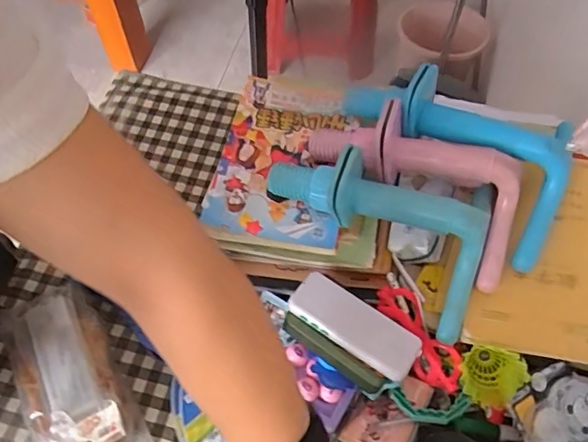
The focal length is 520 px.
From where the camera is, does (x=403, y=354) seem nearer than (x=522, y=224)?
Yes

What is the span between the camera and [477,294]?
50.9 cm

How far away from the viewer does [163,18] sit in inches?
77.99

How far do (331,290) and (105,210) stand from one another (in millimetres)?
311

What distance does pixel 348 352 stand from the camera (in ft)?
1.614

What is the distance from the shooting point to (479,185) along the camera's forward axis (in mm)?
518

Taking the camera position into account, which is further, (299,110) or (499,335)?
(299,110)

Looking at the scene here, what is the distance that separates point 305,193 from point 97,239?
0.302 metres

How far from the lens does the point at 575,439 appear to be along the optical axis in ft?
1.549

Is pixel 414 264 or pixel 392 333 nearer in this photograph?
pixel 392 333

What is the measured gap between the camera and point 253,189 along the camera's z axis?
0.560m

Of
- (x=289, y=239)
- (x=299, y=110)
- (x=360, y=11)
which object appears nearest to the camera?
(x=289, y=239)

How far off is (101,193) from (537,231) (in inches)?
16.78

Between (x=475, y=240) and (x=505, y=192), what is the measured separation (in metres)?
0.060

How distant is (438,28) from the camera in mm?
1463

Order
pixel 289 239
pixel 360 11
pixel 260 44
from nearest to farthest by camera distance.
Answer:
1. pixel 289 239
2. pixel 260 44
3. pixel 360 11

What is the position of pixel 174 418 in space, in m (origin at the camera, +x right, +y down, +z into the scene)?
(-0.123, 0.202, 0.533)

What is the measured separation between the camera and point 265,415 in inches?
11.71

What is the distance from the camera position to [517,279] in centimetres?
52.0

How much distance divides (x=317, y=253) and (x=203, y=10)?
1.604 meters

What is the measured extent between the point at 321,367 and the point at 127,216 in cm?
32.2

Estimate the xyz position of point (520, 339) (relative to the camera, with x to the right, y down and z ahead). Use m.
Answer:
(0.216, 0.113, 0.495)

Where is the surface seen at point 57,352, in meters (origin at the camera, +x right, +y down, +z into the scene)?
(-0.240, 0.133, 0.528)
